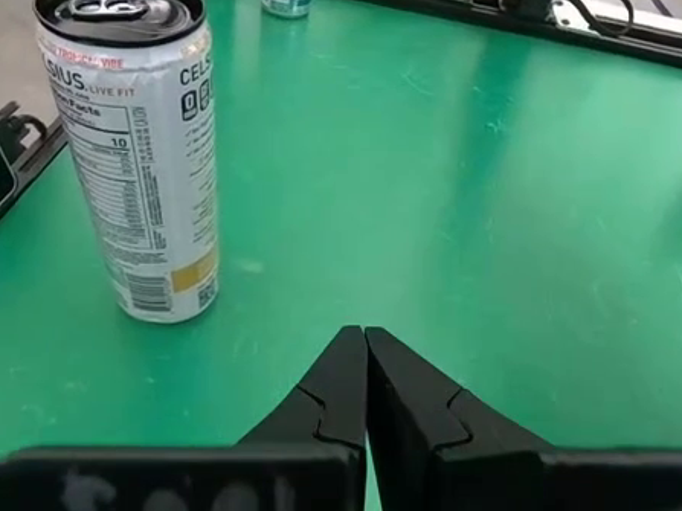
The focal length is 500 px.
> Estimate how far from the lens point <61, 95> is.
162 millimeters
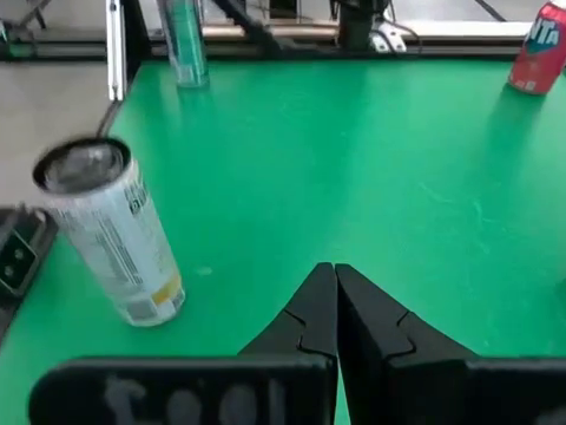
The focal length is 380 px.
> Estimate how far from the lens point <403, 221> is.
402 millimeters
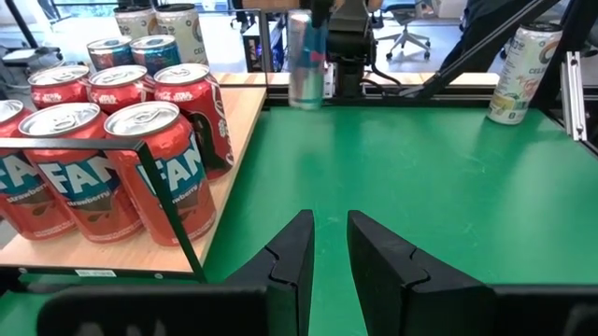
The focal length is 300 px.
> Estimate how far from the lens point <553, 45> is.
468 millimeters
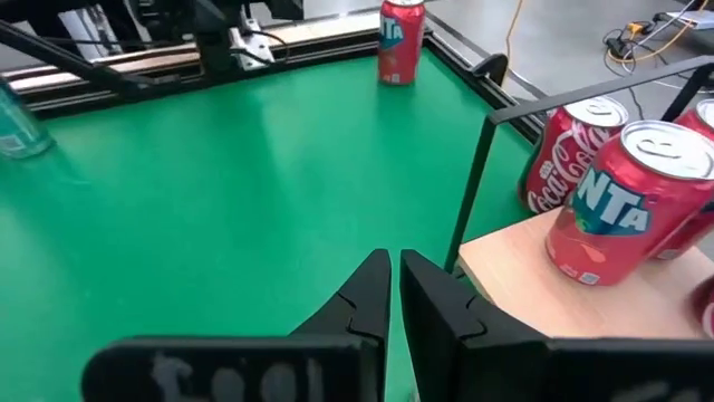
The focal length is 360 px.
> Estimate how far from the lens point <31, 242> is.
376 millimeters
